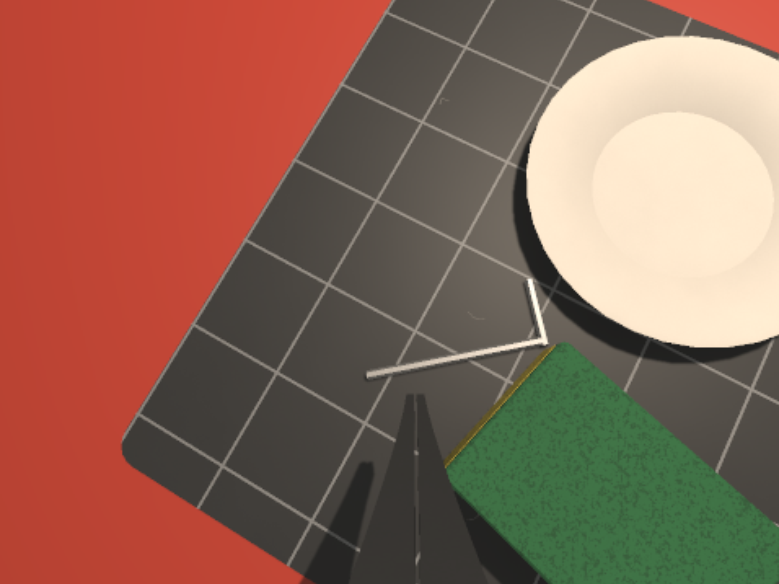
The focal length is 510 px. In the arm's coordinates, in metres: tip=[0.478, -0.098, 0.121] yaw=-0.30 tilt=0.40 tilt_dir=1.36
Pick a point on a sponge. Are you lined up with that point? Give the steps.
Sponge: at (613, 501)
Spot straight below the gripper: (421, 399)
Offset right in the image ≈ 0.068 m
Offset up in the image ≈ -0.036 m
Image right, in the arm's axes = (cos(yaw), sin(yaw)) = (cos(-0.30), sin(-0.30)) = (0.955, -0.296)
Image up, in the arm's axes = (-sin(yaw), cos(yaw)) = (0.296, 0.955)
Move = offset right × image right + offset up × image up = 0.068 × (0.955, -0.296) + (-0.036) × (0.296, 0.955) = (0.054, -0.055) m
New position = tip + move = (0.478, -0.098) + (0.054, -0.055) = (0.532, -0.153) m
Length of the move = √(0.054² + (-0.055)²) = 0.077 m
Lined up (within 0.02 m)? 0.077 ≥ 0.02, so no
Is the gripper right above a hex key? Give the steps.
Hex key: at (479, 351)
Spot straight below the gripper: (421, 399)
Offset right in the image ≈ 0.025 m
Offset up in the image ≈ 0.019 m
Image right, in the arm's axes = (cos(yaw), sin(yaw)) = (cos(-0.30), sin(-0.30)) = (0.955, -0.296)
Image up, in the arm's axes = (-sin(yaw), cos(yaw)) = (0.296, 0.955)
Move = offset right × image right + offset up × image up = 0.025 × (0.955, -0.296) + 0.019 × (0.296, 0.955) = (0.029, 0.011) m
New position = tip + move = (0.478, -0.098) + (0.029, 0.011) = (0.507, -0.087) m
Length of the move = √(0.029² + 0.011²) = 0.031 m
Lined up (within 0.02 m)? 0.031 ≥ 0.02, so no
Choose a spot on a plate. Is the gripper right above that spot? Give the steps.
Plate: at (698, 191)
Spot straight below the gripper: (421, 399)
Offset right in the image ≈ 0.125 m
Offset up in the image ≈ 0.090 m
Image right, in the arm's axes = (cos(yaw), sin(yaw)) = (cos(-0.30), sin(-0.30)) = (0.955, -0.296)
Image up, in the arm's axes = (-sin(yaw), cos(yaw)) = (0.296, 0.955)
Move = offset right × image right + offset up × image up = 0.125 × (0.955, -0.296) + 0.090 × (0.296, 0.955) = (0.146, 0.049) m
New position = tip + move = (0.478, -0.098) + (0.146, 0.049) = (0.624, -0.049) m
Length of the move = √(0.146² + 0.049²) = 0.154 m
Lined up (within 0.02 m)? 0.154 ≥ 0.02, so no
